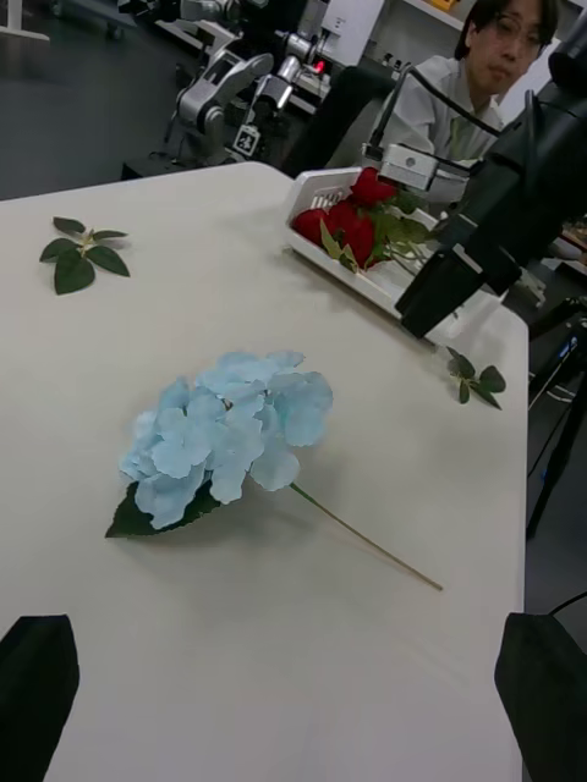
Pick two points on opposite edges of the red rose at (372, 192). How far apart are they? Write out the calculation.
Actual span ≈ 6.0 cm
Endpoints: (358, 180), (383, 201)
Span in pixels = √((383 − 358)² + (201 − 180)²) = 33 px
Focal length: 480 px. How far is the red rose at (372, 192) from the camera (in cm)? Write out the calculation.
Depth = focal length × actual span ÷ span in pixels = 480 × 6.0 ÷ 33 = 87.3 cm
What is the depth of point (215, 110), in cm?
198.7
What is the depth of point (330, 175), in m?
0.826
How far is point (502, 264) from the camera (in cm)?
33.7
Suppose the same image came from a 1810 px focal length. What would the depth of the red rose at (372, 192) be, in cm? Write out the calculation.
Depth = focal length × actual span ÷ span in pixels = 1810 × 6.0 ÷ 33 = 329.1 cm
